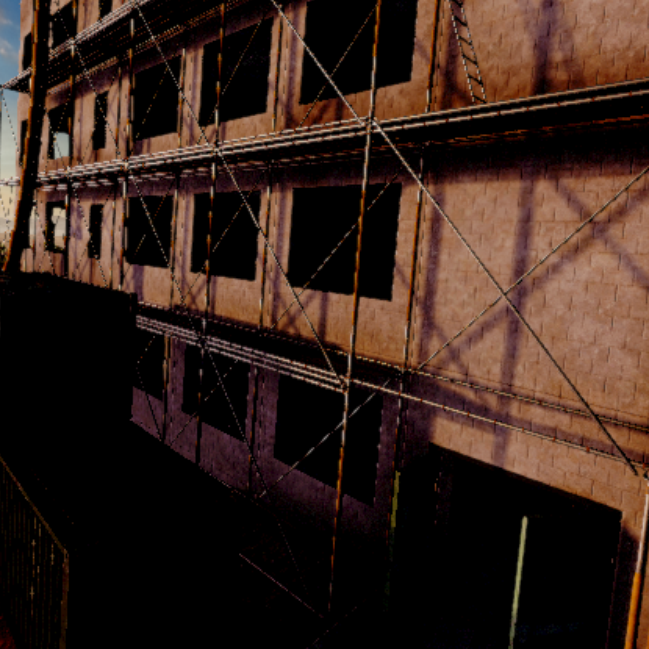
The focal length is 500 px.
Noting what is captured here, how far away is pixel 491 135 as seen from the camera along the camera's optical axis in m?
7.86

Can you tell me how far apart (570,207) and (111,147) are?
15.5m

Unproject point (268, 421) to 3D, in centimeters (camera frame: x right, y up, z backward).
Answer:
(-134, -223, -1193)

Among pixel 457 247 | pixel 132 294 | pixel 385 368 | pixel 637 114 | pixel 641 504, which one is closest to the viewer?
pixel 637 114

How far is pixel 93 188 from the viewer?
1820 centimetres

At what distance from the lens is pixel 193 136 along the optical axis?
13.6 meters

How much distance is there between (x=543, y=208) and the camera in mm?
7412

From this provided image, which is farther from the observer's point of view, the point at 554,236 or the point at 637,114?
the point at 554,236

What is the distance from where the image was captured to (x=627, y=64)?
6.55 metres

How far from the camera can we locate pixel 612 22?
664cm

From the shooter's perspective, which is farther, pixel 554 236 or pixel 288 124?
pixel 288 124

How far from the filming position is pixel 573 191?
7.12 metres

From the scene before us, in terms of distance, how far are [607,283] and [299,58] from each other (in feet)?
25.8

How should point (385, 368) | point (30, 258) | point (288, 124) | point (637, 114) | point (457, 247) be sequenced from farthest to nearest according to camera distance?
point (30, 258), point (288, 124), point (385, 368), point (457, 247), point (637, 114)

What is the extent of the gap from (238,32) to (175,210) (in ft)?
16.2

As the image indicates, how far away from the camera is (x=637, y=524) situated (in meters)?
6.90

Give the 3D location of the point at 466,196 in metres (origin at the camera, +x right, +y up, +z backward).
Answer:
(2.35, 2.16, -8.21)

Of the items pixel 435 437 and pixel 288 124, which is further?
pixel 288 124

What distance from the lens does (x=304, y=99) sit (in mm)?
10807

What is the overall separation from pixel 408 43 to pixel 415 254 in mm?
7909

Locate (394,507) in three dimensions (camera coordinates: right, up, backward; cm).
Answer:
(107, -278, -795)

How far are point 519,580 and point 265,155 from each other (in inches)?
345

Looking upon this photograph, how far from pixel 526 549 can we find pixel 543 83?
658 cm
